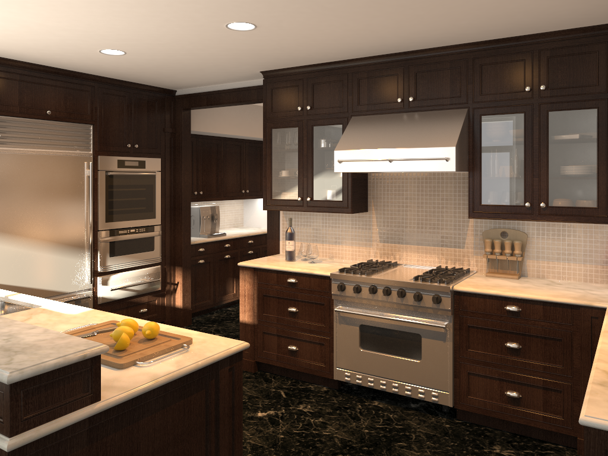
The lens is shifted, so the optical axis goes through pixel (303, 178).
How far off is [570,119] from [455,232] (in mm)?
1198

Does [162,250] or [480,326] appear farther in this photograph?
[162,250]

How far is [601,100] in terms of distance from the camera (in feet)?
10.8

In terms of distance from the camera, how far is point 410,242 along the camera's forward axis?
4.29 metres

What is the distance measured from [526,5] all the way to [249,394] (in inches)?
127

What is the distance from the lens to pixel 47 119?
452 centimetres

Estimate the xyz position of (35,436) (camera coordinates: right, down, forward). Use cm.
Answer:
(-76, 73, 149)

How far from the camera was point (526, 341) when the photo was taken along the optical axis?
10.7 feet

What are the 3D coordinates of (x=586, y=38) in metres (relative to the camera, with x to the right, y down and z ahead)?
(1.81, -0.89, 3.34)

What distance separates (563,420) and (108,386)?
8.86 ft

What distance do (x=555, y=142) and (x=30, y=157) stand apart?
13.3 ft

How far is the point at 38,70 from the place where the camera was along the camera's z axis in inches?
175

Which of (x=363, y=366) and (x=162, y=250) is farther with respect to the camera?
(x=162, y=250)

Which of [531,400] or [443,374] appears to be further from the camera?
[443,374]

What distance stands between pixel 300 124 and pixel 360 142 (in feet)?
2.51

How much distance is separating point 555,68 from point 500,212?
1.02m

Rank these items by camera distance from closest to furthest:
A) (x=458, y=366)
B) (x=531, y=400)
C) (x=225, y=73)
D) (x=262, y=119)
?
(x=531, y=400) < (x=458, y=366) < (x=225, y=73) < (x=262, y=119)

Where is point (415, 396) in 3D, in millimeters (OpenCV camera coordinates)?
(773, 1509, 3621)

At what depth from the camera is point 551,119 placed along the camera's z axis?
11.4 feet

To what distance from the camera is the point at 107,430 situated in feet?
5.69

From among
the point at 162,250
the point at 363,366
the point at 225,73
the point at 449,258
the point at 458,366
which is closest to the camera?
the point at 458,366

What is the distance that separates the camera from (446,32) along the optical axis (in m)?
3.48

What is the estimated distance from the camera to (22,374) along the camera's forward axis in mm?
1455
